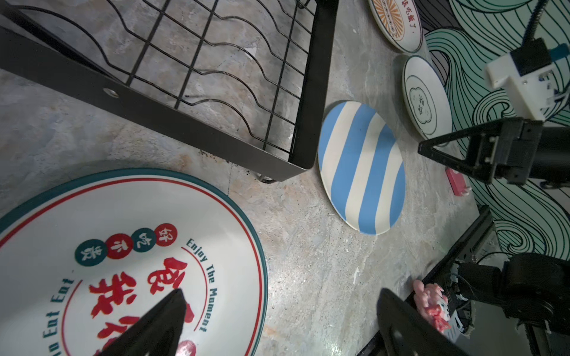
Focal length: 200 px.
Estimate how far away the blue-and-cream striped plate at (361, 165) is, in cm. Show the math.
True size: about 20.1 cm
Opposite edges: (346, 102), (377, 234)
Apparent size = sqrt((377 - 346)^2 + (234 - 102)^2) = 136 px
Depth = focal length * true size / apparent size = 200 * 20.1 / 136 = 29.6 cm
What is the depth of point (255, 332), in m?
0.183
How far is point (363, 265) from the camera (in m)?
0.295
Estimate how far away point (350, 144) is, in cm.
32.2
